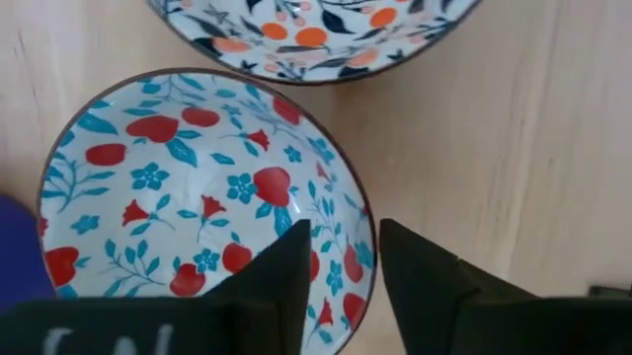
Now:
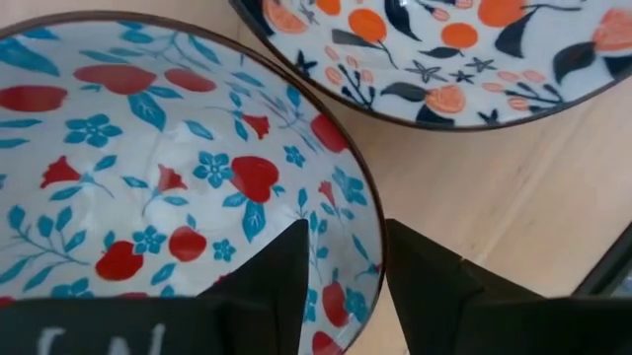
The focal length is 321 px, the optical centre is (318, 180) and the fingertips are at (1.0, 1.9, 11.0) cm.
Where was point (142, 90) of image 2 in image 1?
[173, 136]
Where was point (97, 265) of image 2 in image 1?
[171, 285]
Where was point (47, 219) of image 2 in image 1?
[131, 249]
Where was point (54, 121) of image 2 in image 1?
[123, 172]
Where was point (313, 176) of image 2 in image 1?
[311, 165]
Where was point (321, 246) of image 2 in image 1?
[336, 223]
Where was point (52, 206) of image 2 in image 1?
[133, 239]
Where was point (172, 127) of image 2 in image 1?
[202, 162]
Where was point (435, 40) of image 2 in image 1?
[366, 28]
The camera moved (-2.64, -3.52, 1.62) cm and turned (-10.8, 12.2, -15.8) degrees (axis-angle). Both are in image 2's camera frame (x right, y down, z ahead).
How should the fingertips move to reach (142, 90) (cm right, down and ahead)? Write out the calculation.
Match in image 1: (173, 136)
Lens distortion: small
Corrected for the turn = (173, 136) rotated by (10.8, -12.2, 15.8) degrees = (100, 5)
Parallax in y = 5 − 90 = -85 px
Pixels from centre = 5 − 180 = -175 px
Depth = (focal length × move down − pixels from centre × move ahead) / parallax = (321 × (-3.52) − (-175) × 1.62) / (-85) = (-1129.92 − (-283.5)) / (-85) = -846.42 / (-85) = 10.0 cm
Right of the camera = (x − centre x) × depth / focal length = (142 − 318) × 10.0 / 321 = -5.5 cm
Down from the camera = (y − centre y) × depth / focal length = (90 − 180) × 10.0 / 321 = -2.8 cm
From the fingertips = (right, down, depth) − fingertips = (-5.5, -2.8, 10.0) − (1.0, 1.9, 11.0) = (-6.5, -4.7, -1.0) cm
Between the fingers? no
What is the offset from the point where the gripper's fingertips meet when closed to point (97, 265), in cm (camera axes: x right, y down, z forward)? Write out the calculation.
Match in image 1: (171, 285)
Lens distortion: small
Corrected for the turn = (171, 285) rotated by (10.8, -12.2, 15.8) degrees = (67, 174)
Parallax in y = 174 − 265 = -91 px
Pixels from centre = 174 − 180 = -6 px
Depth = (focal length × move down − pixels from centre × move ahead) / parallax = (321 × (-3.52) − (-6) × 1.62) / (-91) = (-1129.92 − (-9.72)) / (-91) = -1120.2 / (-91) = 12.3 cm
Right of the camera = (x − centre x) × depth / focal length = (97 − 318) × 12.3 / 321 = -8.5 cm
Down from the camera = (y − centre y) × depth / focal length = (265 − 180) × 12.3 / 321 = 3.3 cm
From the fingertips = (right, down, depth) − fingertips = (-8.5, 3.3, 12.3) − (1.0, 1.9, 11.0) = (-9.5, 1.4, 1.3) cm
Between the fingers? no
